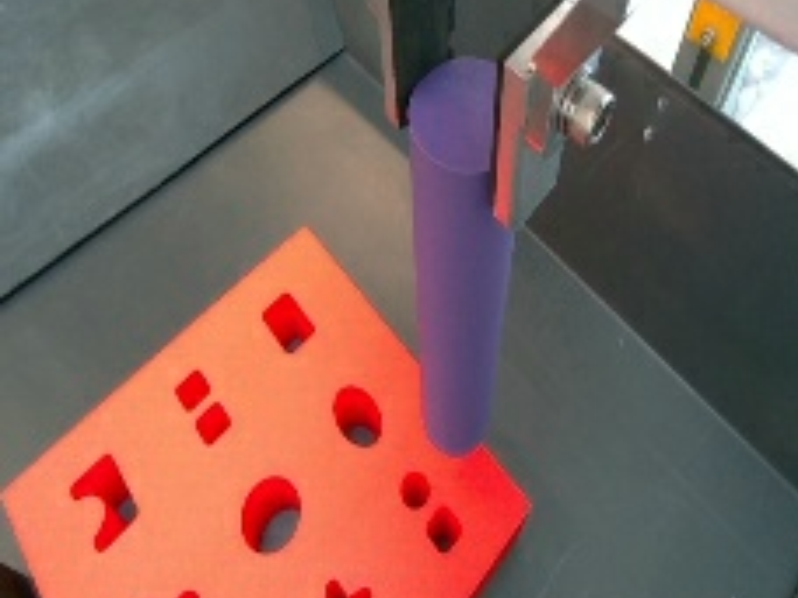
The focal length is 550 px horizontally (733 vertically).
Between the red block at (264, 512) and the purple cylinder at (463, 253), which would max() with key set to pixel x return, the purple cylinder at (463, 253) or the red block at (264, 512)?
The purple cylinder.
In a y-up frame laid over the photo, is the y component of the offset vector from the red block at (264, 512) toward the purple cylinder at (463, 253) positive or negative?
Positive.
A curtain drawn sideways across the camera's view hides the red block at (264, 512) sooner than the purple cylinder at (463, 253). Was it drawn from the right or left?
Left.
